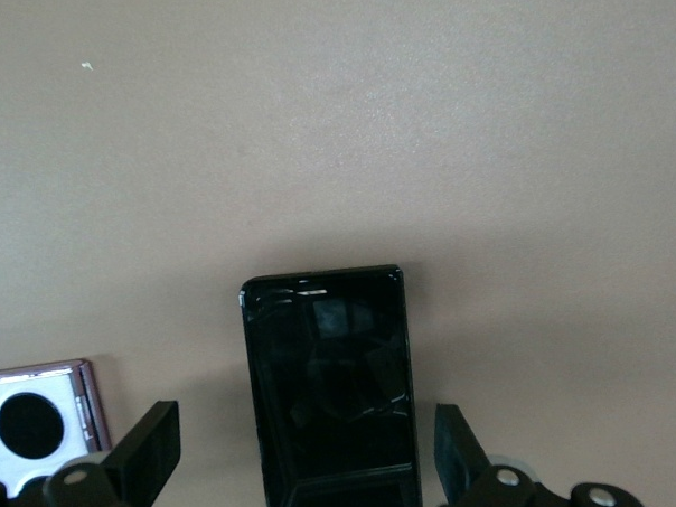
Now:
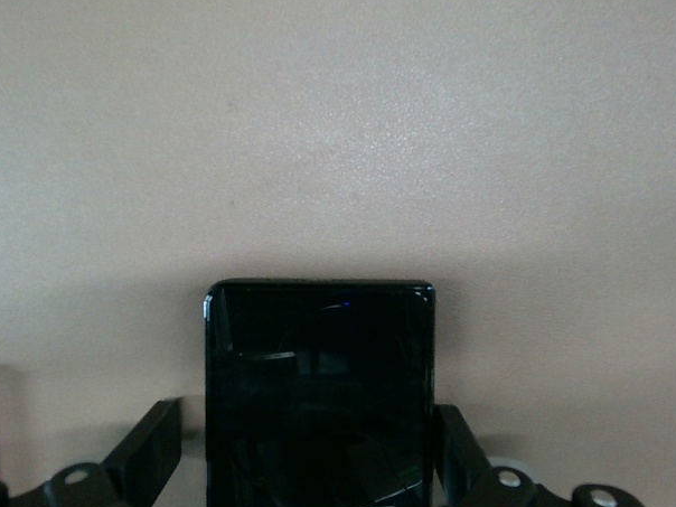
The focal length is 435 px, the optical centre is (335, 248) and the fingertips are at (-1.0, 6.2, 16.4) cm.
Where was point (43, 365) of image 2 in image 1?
[130, 351]
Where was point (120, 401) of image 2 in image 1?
[187, 373]
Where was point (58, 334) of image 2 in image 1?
[138, 328]
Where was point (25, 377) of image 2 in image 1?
[119, 361]
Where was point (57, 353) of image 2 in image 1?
[139, 342]
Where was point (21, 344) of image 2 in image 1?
[113, 338]
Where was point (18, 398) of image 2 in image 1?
[116, 377]
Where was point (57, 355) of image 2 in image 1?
[139, 344]
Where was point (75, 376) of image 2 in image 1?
[154, 358]
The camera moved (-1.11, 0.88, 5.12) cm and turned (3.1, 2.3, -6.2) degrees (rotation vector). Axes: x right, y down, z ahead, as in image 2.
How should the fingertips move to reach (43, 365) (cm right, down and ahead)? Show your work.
Same point in image 1: (130, 351)
Lens distortion: small
With the camera's turn undone = (130, 351) rotated by (-3.1, -2.3, 6.2) degrees = (94, 354)
Shift in x = 94 − 43 = 51 px
Pixels from centre = 94 − 335 = -241 px
Depth = (focal length × move right − pixels from centre × move ahead) ÷ shift = (435 × (-1.11) − (-241) × 5.12) ÷ 51 = (-482.85 − (-1233.92)) ÷ 51 = 751.07 ÷ 51 = 14.7 cm
Right of the camera = (x − centre x) × depth ÷ focal length = (43 − 335) × 14.7 ÷ 435 = -9.9 cm
Down from the camera = (y − centre y) × depth ÷ focal length = (365 − 248) × 14.7 ÷ 435 = 4.0 cm
From the fingertips = (right, down, depth) − fingertips = (-9.9, 4.0, 14.7) − (-1.0, 6.2, 16.4) = (-8.9, -2.2, -1.7) cm
Is that point where the fingertips would close? no
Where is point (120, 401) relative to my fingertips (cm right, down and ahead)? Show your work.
Same point in image 1: (187, 373)
Lens distortion: small
With the camera's turn undone = (187, 373) rotated by (-3.1, -2.3, 6.2) degrees = (150, 383)
Shift in x = 150 − 120 = 30 px
Pixels from centre = 150 − 335 = -185 px
Depth = (focal length × move right − pixels from centre × move ahead) ÷ shift = (435 × (-1.11) − (-185) × 5.12) ÷ 30 = (-482.85 − (-947.2)) ÷ 30 = 464.35 ÷ 30 = 15.5 cm
Right of the camera = (x − centre x) × depth ÷ focal length = (120 − 335) × 15.5 ÷ 435 = -7.7 cm
Down from the camera = (y − centre y) × depth ÷ focal length = (401 − 248) × 15.5 ÷ 435 = 5.5 cm
From the fingertips = (right, down, depth) − fingertips = (-7.7, 5.5, 15.5) − (-1.0, 6.2, 16.4) = (-6.7, -0.7, -0.9) cm
Is that point where the fingertips would close? no
